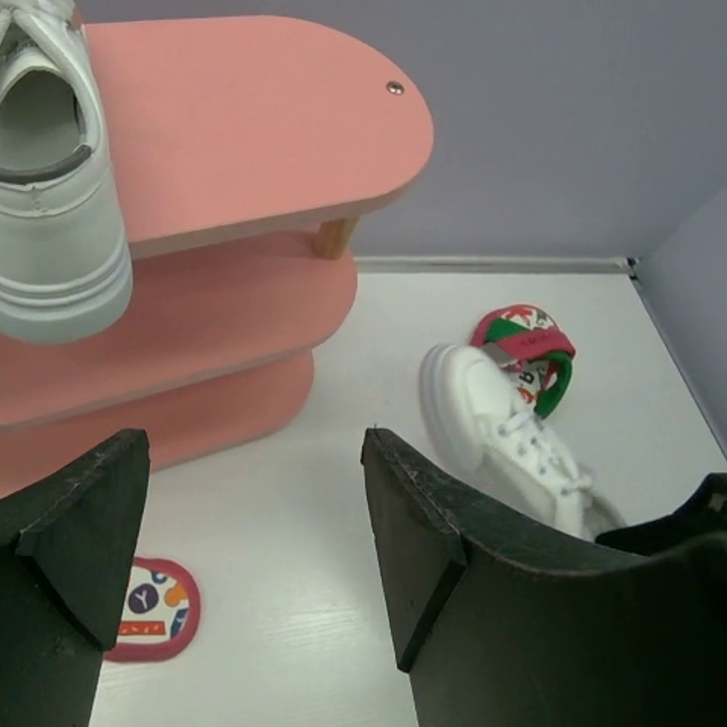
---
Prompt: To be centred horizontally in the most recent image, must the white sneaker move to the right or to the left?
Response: Right.

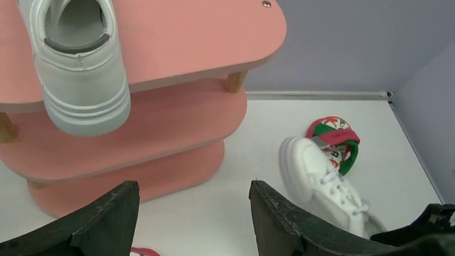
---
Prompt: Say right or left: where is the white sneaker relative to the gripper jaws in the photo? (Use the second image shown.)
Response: Left.

